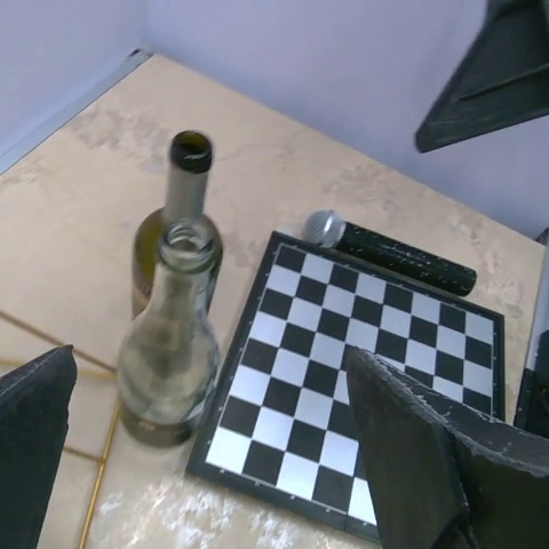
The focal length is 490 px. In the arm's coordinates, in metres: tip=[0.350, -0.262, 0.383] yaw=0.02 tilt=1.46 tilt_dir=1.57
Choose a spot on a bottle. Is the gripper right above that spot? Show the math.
Bottle: pixel (169, 345)
Where the gripper would land: (167, 538)
Gap right in the image ≈ -0.012 m
Gap up in the image ≈ 0.086 m
Image right, in the arm's axes = (cos(yaw), sin(yaw)) = (cos(0.02), sin(0.02)) = (1.000, 0.020)
Image up, in the arm's axes = (-sin(yaw), cos(yaw)) = (-0.020, 1.000)
Move = gap right × image right + gap up × image up = -0.012 × (1.000, 0.020) + 0.086 × (-0.020, 1.000) = (-0.014, 0.086) m
Goal = tip + move = (0.350, -0.262) + (-0.014, 0.086) = (0.336, -0.176) m
Length of the move = √((-0.014)² + 0.086²) = 0.087 m
Lined up (within 0.02 m)? 0.087 ≥ 0.02, so no
